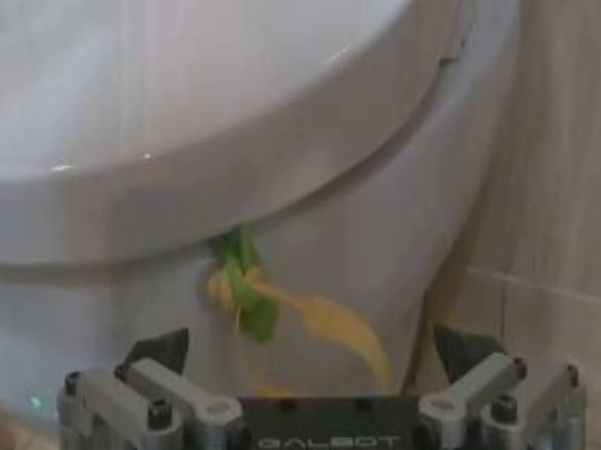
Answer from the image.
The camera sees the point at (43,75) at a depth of 28.3 cm.
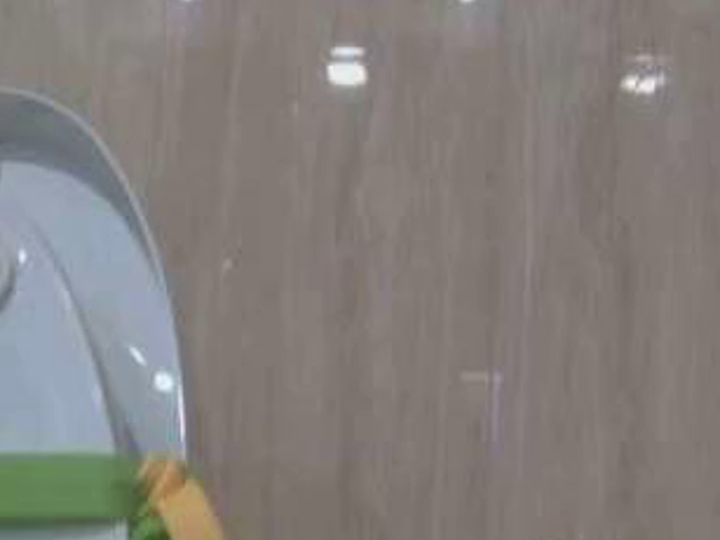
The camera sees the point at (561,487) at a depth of 61.0 cm.
